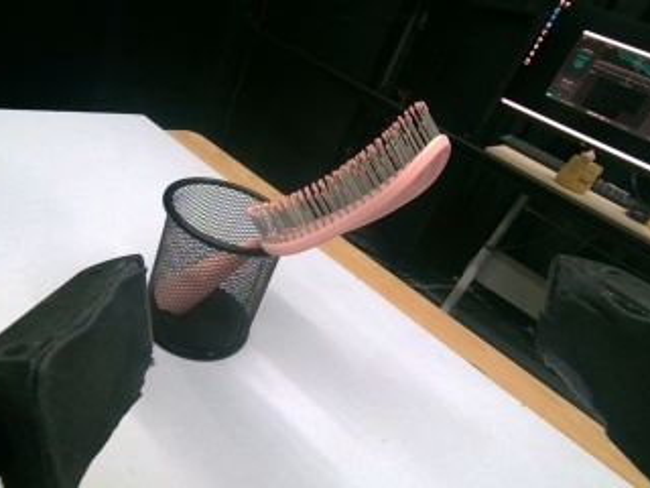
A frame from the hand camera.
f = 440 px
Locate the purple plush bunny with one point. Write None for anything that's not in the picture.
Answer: None
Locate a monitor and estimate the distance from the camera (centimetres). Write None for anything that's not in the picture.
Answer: (x=636, y=86), 134.2 cm
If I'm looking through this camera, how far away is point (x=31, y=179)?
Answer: roughly 39.2 cm
